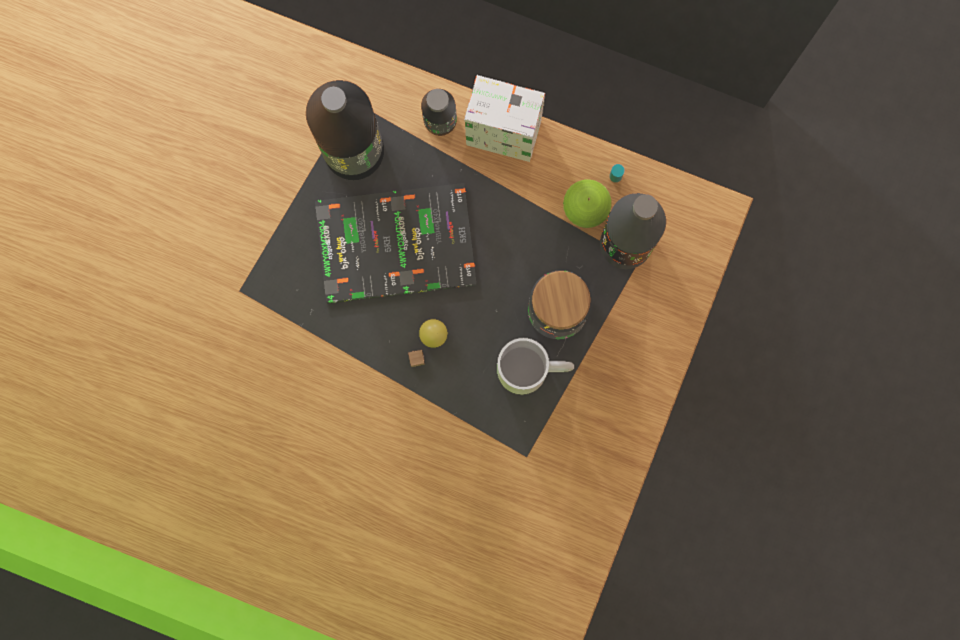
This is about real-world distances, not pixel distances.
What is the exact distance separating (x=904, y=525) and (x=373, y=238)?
1.19 m

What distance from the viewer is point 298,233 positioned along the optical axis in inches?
93.50

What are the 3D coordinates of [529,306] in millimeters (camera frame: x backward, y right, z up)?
(-2279, 68, 19)

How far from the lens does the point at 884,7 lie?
3.05 m

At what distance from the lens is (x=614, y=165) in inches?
92.10

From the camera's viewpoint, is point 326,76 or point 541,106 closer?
point 541,106

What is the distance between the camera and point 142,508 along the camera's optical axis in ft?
7.66

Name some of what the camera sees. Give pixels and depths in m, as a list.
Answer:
- box (503,118): 2.226 m
- ball (433,333): 2.318 m

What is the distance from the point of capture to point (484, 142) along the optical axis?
2336 mm

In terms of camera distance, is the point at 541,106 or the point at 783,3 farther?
the point at 783,3

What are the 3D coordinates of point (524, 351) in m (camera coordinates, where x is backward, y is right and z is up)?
(-2.350, 0.063, -0.045)

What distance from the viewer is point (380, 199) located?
2.37m

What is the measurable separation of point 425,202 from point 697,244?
0.40 meters

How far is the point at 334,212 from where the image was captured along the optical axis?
2366 mm

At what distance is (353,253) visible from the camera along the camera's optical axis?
7.739ft

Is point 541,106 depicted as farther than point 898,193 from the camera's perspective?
No

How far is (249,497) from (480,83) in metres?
0.67

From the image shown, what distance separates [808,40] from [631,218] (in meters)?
0.65
